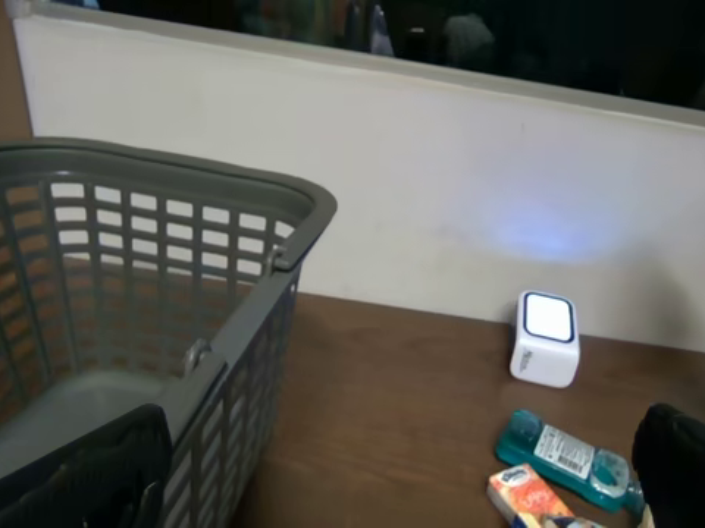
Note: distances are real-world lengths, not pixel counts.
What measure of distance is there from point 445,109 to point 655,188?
0.326 m

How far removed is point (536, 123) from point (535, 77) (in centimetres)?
8.7

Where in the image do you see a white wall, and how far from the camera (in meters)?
(406, 191), 0.701 meters

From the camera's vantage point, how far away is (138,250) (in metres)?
0.489

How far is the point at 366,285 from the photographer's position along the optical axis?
0.777 meters

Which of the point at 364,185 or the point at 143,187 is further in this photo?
the point at 364,185

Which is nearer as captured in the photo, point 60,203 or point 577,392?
point 60,203

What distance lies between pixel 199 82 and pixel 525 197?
0.488 m

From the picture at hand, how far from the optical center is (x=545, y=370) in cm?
62.3

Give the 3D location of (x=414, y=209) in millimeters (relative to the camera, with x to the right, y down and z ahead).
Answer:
(95, -82, 710)

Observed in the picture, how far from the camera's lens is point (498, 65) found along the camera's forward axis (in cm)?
66.9

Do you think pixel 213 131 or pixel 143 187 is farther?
pixel 213 131

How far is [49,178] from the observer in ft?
1.450

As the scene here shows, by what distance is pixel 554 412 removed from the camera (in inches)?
23.31

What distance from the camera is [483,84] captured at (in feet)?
2.108

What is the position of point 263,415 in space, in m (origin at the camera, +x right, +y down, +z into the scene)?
(-0.070, 0.122, 0.388)

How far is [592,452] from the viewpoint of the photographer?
493 mm

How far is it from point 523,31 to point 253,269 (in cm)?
50.2
